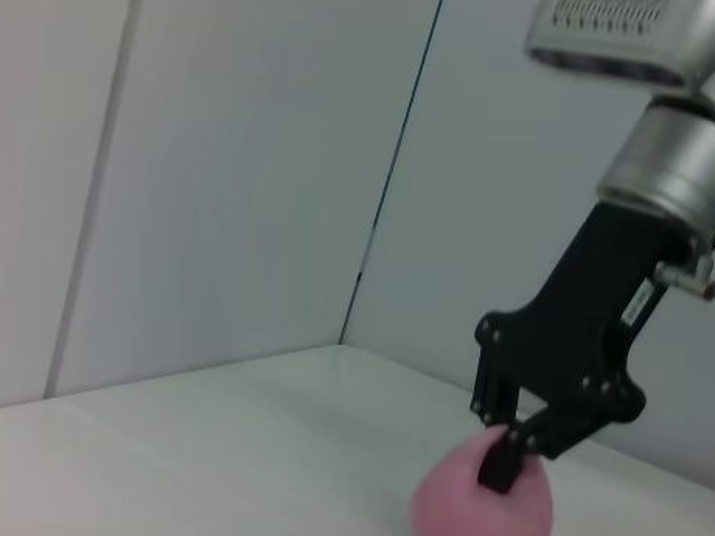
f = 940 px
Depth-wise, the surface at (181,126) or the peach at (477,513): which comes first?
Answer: The peach at (477,513)
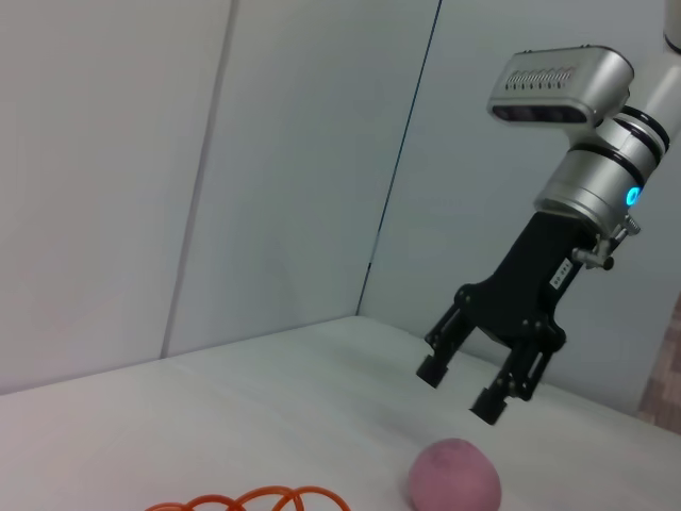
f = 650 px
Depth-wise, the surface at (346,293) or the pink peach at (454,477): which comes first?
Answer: The pink peach at (454,477)
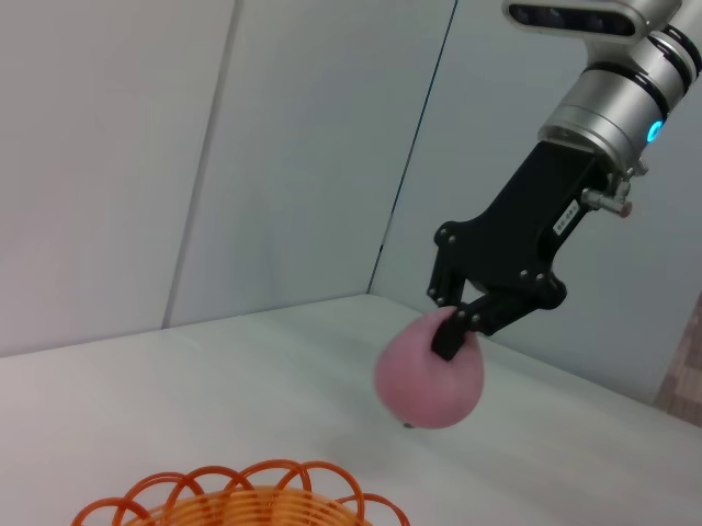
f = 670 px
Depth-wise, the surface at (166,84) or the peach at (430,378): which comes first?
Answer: The peach at (430,378)
